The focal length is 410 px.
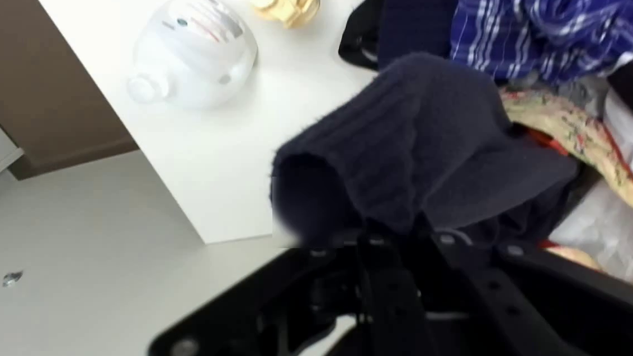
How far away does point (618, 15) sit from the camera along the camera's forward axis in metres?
0.592

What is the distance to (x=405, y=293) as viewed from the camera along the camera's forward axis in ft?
0.313

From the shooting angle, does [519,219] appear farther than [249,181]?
No

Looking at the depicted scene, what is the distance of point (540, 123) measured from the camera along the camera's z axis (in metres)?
0.690

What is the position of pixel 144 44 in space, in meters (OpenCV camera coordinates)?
(-0.322, -0.250, 0.765)

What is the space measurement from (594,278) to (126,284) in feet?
4.061

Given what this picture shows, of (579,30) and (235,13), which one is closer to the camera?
(579,30)

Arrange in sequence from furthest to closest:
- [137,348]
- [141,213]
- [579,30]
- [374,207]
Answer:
[141,213]
[137,348]
[579,30]
[374,207]

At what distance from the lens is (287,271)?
11.0 centimetres

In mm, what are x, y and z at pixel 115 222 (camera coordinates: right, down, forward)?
(-706, 157, 1432)

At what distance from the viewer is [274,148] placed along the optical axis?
969mm

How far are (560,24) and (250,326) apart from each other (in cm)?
58.7

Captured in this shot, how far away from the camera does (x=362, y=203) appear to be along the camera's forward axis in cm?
14.3

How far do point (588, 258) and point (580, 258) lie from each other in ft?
0.060

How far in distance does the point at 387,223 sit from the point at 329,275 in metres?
0.033

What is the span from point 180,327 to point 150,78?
0.769 m

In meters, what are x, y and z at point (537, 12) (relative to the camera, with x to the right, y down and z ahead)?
(0.287, -0.215, 0.537)

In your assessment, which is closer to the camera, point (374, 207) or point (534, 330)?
point (534, 330)

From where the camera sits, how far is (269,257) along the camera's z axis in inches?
42.57

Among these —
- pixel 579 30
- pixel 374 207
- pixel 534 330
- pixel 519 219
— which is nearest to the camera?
pixel 534 330

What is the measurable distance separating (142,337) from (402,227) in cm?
101.2

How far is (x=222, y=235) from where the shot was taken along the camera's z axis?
3.863ft

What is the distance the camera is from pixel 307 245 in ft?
0.397
